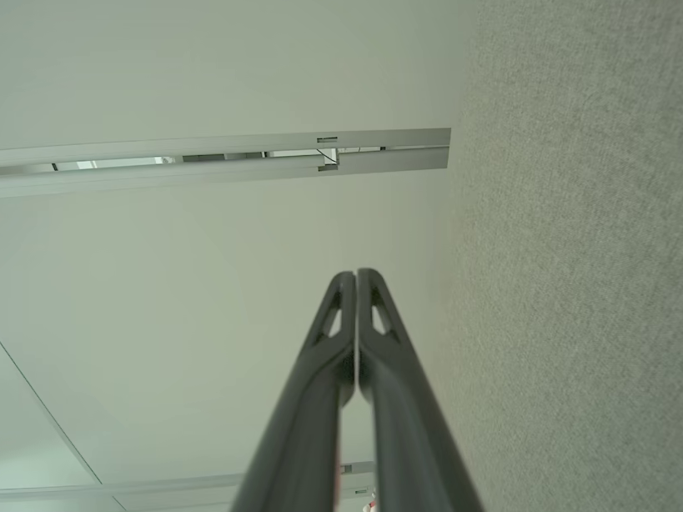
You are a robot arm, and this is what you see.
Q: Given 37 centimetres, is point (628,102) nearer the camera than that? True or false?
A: true
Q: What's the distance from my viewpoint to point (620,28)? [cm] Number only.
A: 16.6
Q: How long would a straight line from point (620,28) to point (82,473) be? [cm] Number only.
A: 151.8
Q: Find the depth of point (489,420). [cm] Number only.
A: 32.0
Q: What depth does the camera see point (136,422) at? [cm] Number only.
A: 106.8
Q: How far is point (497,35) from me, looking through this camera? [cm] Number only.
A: 28.1
